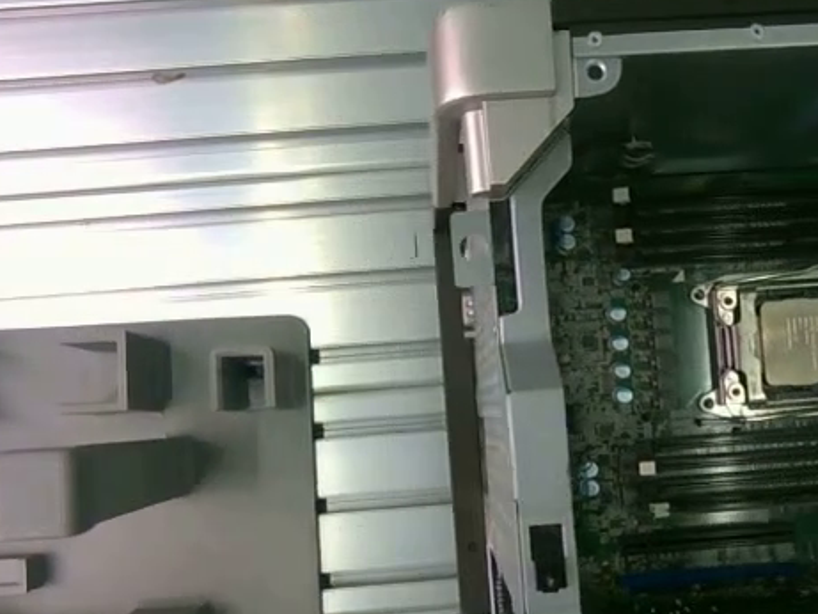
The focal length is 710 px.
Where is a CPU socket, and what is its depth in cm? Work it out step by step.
Pixel: (794, 334)
Endpoints: (787, 273), (798, 414)
Apparent span = √((798 − 787)² + (414 − 273)²) = 141 px
Actual span ≈ 7.3 cm
Depth = focal length × actual span ÷ apparent span = 710 × 7.3 ÷ 141 = 36.8 cm
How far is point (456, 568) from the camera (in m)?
0.372
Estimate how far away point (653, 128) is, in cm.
29.8
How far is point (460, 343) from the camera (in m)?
0.357
